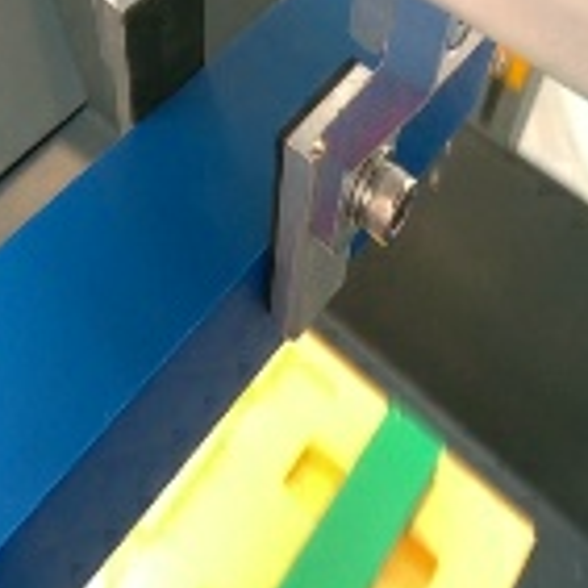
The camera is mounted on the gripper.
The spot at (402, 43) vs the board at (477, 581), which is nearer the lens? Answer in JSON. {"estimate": "spot at (402, 43)"}
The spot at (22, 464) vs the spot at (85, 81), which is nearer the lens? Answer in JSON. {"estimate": "spot at (22, 464)"}
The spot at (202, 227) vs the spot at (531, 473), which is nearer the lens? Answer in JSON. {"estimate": "spot at (202, 227)"}
